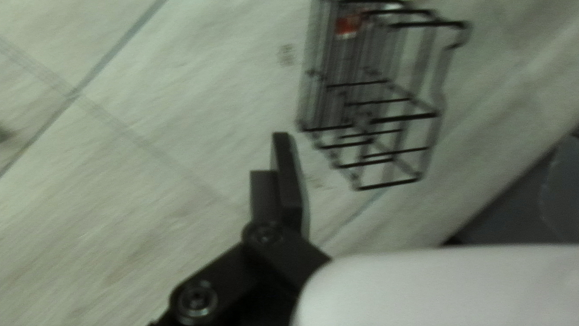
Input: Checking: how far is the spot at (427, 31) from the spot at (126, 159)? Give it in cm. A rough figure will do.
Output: 28cm or so.
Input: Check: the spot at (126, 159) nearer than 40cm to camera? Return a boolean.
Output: True
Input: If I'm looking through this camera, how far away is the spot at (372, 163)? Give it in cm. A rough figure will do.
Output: Close to 45cm.
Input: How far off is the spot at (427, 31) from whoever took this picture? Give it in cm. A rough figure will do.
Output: 41cm.
